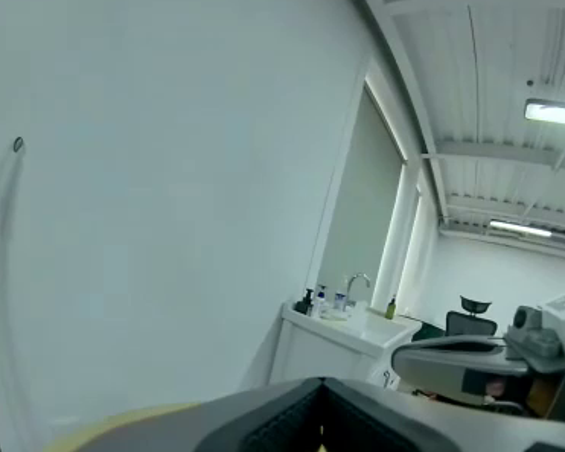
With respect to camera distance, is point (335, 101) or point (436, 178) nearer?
point (335, 101)

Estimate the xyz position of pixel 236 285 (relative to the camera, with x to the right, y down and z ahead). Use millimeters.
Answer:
(-171, 214, 826)

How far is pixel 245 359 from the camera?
0.869 metres

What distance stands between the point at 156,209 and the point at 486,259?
201.80 inches

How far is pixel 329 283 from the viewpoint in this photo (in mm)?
1572

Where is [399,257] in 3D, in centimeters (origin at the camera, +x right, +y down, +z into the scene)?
(136.7, 34.7, 244.3)

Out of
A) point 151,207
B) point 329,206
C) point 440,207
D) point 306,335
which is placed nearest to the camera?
point 151,207

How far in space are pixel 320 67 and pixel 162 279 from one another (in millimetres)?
1143

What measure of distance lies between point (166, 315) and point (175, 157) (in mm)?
461

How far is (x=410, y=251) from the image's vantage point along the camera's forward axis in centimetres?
315.0

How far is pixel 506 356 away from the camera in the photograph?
0.099 metres

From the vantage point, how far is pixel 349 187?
1.638 meters

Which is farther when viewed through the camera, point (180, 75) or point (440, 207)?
point (440, 207)

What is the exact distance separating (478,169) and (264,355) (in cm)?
353.1

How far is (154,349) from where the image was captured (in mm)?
607

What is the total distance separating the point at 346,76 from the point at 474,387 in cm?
150.4

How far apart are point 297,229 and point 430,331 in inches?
84.41

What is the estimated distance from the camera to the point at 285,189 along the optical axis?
970mm

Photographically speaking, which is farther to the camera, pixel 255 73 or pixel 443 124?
pixel 443 124

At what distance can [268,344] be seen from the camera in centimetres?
96.2

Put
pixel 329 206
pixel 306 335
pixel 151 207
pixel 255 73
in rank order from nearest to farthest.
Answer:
pixel 151 207 → pixel 255 73 → pixel 306 335 → pixel 329 206

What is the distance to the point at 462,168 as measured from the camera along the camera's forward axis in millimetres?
2680

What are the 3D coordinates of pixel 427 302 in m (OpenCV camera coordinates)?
(2.850, 1.449, 3.790)
